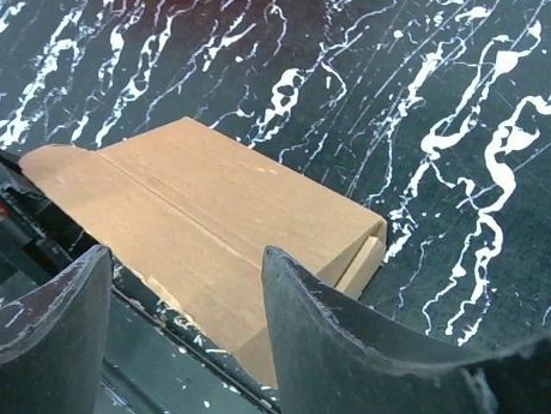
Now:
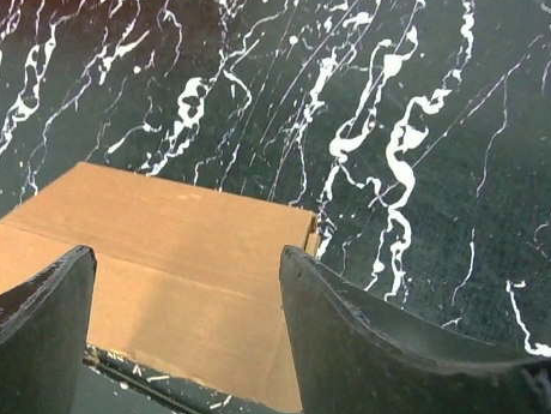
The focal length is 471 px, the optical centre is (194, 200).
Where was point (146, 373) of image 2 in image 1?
[206, 345]
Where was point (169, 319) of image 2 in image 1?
[212, 268]
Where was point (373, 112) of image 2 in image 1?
[476, 110]
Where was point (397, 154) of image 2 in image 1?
[497, 155]
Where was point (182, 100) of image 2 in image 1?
[277, 89]
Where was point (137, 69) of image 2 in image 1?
[239, 58]
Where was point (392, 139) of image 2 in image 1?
[494, 139]
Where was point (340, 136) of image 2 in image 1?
[435, 132]
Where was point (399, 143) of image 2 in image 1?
[502, 144]
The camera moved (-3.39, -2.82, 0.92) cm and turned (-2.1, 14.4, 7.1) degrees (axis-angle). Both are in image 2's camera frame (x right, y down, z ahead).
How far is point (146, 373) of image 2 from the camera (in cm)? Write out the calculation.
In image 1: (206, 345)
Lens distortion: small
With the camera's turn undone = (206, 345) rotated by (2.1, -14.4, -7.1) degrees = (104, 334)
Shift in x = 104 - 146 = -42 px
Pixels from centre = 104 - 194 = -90 px
Depth = (focal length * move right - pixels from centre * move ahead) / shift = (471 * (-3.39) - (-90) * 0.92) / (-42) = (-1596.69 - (-82.8)) / (-42) = -1513.89 / (-42) = 36.0 cm
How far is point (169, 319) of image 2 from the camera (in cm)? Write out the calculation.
In image 1: (212, 268)
Lens distortion: small
With the camera's turn undone = (212, 268) rotated by (2.1, -14.4, -7.1) degrees = (100, 256)
Shift in x = 100 - 169 = -69 px
Pixels from centre = 100 - 194 = -94 px
Depth = (focal length * move right - pixels from centre * move ahead) / shift = (471 * (-3.39) - (-94) * 0.92) / (-69) = (-1596.69 - (-86.48)) / (-69) = -1510.21 / (-69) = 21.9 cm
